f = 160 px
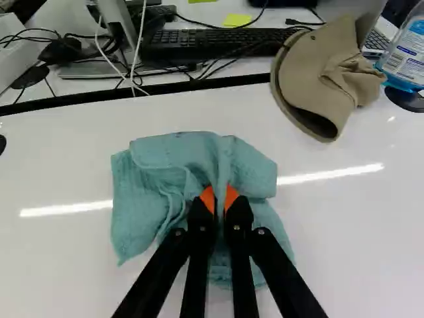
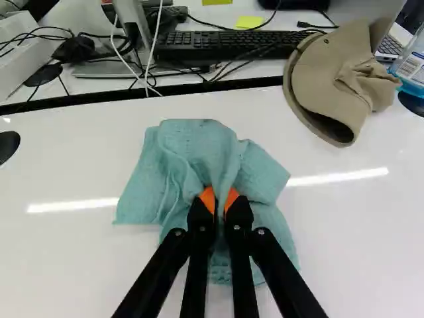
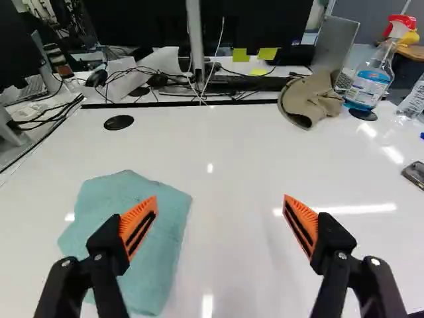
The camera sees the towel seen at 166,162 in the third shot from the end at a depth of 18.5 centimeters.
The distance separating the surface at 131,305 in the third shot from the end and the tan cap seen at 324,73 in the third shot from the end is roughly 42.3 centimeters.
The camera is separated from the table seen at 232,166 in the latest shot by 37.7 centimeters.
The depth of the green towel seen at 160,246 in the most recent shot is 24.8 centimeters.
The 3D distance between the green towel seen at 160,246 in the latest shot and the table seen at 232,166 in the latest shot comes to 21.9 centimeters.
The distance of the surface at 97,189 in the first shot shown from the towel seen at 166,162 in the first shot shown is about 11.8 centimeters.
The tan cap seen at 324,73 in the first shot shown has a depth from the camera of 30.5 centimeters.
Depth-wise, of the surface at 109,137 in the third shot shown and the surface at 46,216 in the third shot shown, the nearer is the surface at 46,216 in the third shot shown.
